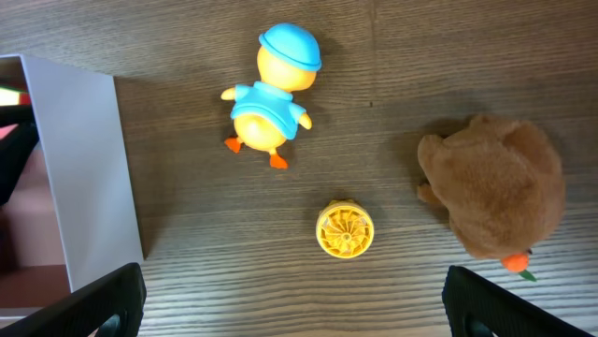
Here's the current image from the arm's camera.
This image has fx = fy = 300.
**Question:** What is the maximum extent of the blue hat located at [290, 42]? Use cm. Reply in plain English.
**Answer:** It's about 4.5 centimeters long.

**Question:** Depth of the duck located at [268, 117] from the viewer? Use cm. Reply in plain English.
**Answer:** The camera is 23.7 centimeters from the duck located at [268, 117].

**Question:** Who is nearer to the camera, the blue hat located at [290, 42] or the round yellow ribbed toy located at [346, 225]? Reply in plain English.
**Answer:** It's the blue hat.

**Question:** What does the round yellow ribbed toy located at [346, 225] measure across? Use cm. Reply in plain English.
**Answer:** Around 4.9 centimeters, I'd say.

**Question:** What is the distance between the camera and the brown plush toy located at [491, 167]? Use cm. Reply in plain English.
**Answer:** Looks like 20.1 centimeters.

